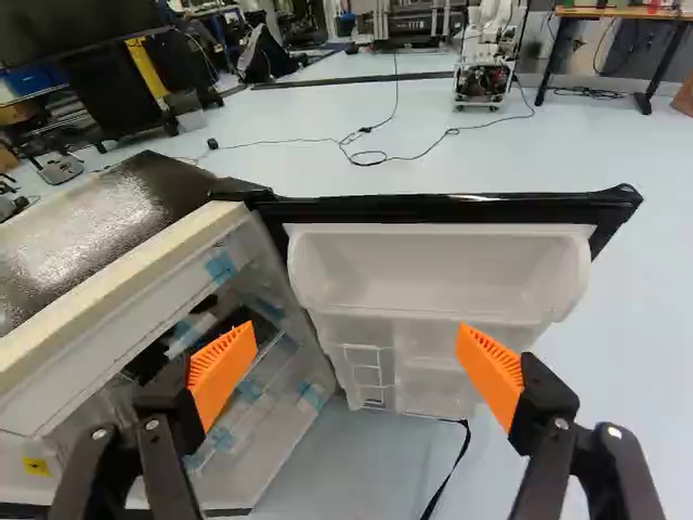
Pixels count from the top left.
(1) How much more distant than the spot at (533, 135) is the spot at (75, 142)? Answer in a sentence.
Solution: The distance from the camera to the spot at (75, 142) exceeds that to the spot at (533, 135) by 78 centimeters.
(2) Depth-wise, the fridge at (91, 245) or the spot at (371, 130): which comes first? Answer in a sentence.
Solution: The fridge at (91, 245) and the spot at (371, 130) differ in depth, and the closer of them is the fridge at (91, 245).
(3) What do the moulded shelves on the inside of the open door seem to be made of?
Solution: White plastic
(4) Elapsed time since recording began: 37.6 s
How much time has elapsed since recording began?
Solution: 37.6 seconds have elapsed since recording began.
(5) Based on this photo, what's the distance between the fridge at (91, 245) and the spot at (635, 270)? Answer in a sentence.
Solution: Going straight from the fridge at (91, 245) to the spot at (635, 270) covers 188 centimeters.
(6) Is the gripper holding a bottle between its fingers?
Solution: No, it's empty
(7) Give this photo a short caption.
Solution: Gripper facing an open mini fridge
